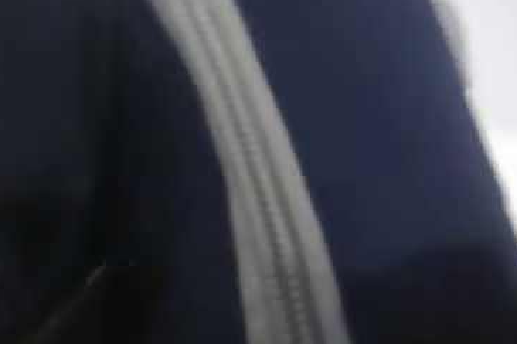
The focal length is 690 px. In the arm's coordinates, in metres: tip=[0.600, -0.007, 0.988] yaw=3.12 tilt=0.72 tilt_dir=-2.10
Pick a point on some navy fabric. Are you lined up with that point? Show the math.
Navy fabric: pixel (381, 184)
Where the gripper would land if it went straight down: (323, 313)
Error right in the image ≈ 0.001 m
Error up in the image ≈ 0.019 m
Image right, in the arm's axes = (cos(yaw), sin(yaw)) = (cos(3.12), sin(3.12)) = (-1.000, 0.022)
Image up, in the arm's axes = (-sin(yaw), cos(yaw)) = (-0.022, -1.000)
Move = error right · image right + error up · image up = 0.001 · (-1.000, 0.022) + 0.019 · (-0.022, -1.000) = (-0.001, -0.019) m
Goal = tip + move = (0.600, -0.007) + (-0.001, -0.019) = (0.599, -0.026) m
Length of the move = √((-0.001)² + (-0.019)²) = 0.019 m
Lined up (within 0.02 m)? 0.019 < 0.02, so yes
